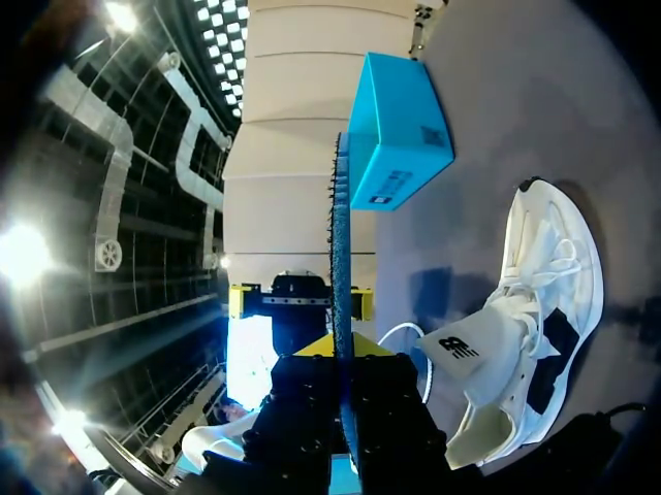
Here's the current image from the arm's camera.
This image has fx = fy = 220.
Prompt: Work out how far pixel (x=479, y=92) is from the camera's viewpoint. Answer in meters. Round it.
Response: Depth: 0.22m.

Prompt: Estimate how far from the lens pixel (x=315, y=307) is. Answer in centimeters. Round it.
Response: 25cm or so.

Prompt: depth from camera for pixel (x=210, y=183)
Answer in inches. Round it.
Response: About 198in.

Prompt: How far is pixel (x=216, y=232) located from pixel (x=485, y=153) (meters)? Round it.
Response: Approximately 6.58m.

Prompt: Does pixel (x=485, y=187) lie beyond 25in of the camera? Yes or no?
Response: no

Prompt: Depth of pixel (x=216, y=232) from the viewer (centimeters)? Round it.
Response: Somewhere near 549cm.

